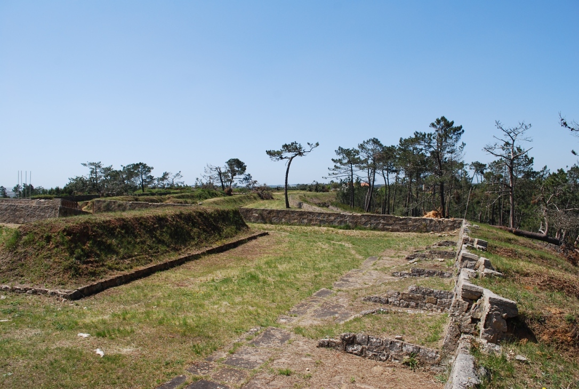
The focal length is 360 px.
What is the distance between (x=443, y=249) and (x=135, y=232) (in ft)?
34.6

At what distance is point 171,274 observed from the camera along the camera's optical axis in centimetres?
1049

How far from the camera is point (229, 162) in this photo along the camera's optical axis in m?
53.9

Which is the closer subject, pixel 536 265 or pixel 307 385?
pixel 307 385

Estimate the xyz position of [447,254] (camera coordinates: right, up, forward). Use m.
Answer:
(5.23, -1.98, 12.07)

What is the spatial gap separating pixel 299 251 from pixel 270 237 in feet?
12.9

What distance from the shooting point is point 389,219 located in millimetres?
20297

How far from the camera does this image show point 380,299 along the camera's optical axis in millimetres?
7652

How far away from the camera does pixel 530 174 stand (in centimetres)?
3669

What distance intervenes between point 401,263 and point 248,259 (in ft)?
17.5

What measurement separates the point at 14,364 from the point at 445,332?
599 centimetres

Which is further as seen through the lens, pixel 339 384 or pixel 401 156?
pixel 401 156

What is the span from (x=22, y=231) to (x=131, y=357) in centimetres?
655

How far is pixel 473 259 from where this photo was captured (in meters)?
8.05

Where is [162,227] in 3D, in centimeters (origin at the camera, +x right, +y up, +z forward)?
(-460, -120, 1320)

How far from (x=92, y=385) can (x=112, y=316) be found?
2.45 m

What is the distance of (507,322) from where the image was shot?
15.6 ft

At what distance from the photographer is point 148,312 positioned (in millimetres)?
6988

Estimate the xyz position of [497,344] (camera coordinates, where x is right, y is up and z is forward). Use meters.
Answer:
(2.53, -1.83, 4.42)

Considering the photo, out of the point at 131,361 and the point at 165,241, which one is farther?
the point at 165,241

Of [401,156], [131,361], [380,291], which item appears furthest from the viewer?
[401,156]

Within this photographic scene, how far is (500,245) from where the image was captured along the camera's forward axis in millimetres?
11656

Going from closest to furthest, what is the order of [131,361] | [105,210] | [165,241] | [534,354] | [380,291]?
[534,354] < [131,361] < [380,291] < [165,241] < [105,210]
